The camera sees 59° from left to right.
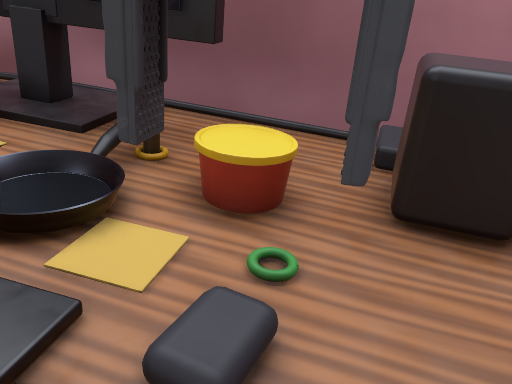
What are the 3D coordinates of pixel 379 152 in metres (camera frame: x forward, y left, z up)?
(0.627, -0.172, 0.055)

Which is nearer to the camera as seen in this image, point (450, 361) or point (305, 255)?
point (450, 361)

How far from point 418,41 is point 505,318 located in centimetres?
76.8

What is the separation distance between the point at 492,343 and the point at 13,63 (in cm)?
139.3

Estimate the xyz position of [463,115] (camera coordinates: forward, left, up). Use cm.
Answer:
(42.8, -19.7, 7.3)

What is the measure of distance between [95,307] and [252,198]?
199 mm

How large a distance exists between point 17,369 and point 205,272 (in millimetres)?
156

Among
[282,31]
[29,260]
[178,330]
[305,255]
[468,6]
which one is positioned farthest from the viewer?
[282,31]

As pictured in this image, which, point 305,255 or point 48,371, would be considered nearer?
point 48,371

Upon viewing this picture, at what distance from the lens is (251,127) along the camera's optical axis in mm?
543

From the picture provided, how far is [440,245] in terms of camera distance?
1.501 feet

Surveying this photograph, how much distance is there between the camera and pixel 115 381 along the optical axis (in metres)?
0.273

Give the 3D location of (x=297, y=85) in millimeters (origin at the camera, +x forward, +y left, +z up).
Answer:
(1091, -100, 258)

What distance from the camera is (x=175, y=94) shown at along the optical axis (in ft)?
3.912

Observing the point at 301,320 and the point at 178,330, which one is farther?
the point at 301,320

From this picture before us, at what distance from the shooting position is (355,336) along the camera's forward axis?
326 millimetres

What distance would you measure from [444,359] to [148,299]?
0.218 meters

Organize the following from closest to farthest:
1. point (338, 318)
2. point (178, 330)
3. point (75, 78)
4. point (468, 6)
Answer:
point (178, 330), point (338, 318), point (468, 6), point (75, 78)

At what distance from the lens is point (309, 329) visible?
0.329 m

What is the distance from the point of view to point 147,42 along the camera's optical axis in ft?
0.662

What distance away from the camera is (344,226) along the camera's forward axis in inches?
18.77

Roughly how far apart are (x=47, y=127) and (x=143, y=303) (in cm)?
45.1

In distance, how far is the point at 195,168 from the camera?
1.921 feet
